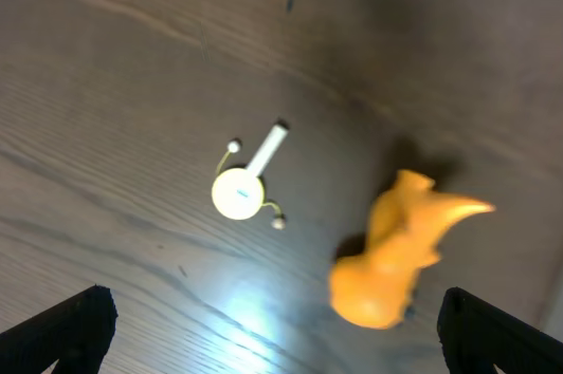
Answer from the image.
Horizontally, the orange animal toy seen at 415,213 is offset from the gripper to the right.
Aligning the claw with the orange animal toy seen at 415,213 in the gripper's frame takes 115 millimetres right and 69 millimetres down.
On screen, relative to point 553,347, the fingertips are higher.
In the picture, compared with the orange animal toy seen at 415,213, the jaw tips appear lower.
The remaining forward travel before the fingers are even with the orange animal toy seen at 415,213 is 164 millimetres.
